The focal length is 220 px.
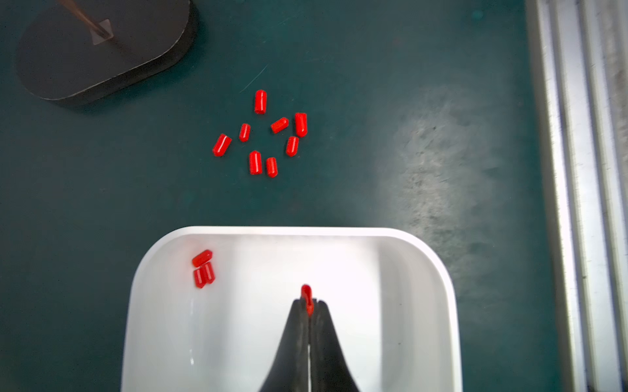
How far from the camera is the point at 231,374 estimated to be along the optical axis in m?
0.214

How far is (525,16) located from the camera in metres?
0.253

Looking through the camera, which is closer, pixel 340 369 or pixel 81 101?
pixel 340 369

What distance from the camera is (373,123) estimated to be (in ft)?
0.799

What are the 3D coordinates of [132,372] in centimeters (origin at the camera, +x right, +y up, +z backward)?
(-12.4, -11.8, -15.1)

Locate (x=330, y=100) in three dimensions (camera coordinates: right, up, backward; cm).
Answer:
(2.2, 9.6, -24.9)

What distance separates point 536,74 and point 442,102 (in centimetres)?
10.8

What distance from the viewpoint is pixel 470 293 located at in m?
0.218

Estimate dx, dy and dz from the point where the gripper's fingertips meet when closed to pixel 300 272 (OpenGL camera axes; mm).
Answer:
(-11, -26, -128)

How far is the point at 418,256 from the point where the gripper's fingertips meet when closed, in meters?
0.116

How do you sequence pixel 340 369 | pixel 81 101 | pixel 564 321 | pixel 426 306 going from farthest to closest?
pixel 81 101, pixel 564 321, pixel 426 306, pixel 340 369

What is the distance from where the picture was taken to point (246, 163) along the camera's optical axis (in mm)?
242

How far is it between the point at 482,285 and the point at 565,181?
13.7 cm

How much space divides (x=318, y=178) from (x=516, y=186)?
0.682 ft

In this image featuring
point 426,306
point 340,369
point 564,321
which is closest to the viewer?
point 340,369

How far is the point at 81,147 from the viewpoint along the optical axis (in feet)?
0.824

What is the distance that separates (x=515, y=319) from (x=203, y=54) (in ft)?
1.405

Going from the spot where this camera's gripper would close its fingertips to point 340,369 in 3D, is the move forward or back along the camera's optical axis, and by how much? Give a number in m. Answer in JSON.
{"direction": "back", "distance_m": 0.035}

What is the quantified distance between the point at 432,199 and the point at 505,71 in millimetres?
163

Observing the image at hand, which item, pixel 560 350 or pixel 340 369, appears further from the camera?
pixel 560 350

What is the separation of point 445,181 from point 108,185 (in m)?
0.369

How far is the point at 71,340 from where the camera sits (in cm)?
22.5

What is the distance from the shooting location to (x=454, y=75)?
0.812 ft

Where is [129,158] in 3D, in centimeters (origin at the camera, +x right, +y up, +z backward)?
(-20.6, 3.5, -24.8)

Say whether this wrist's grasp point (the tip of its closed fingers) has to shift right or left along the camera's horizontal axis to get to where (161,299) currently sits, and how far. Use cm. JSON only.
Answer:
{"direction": "left", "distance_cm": 12.7}

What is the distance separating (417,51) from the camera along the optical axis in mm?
252
